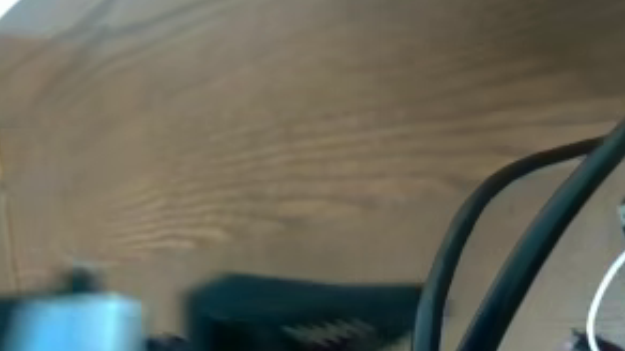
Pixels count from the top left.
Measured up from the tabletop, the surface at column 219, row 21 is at 0 mm.
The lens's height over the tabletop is 367 mm.
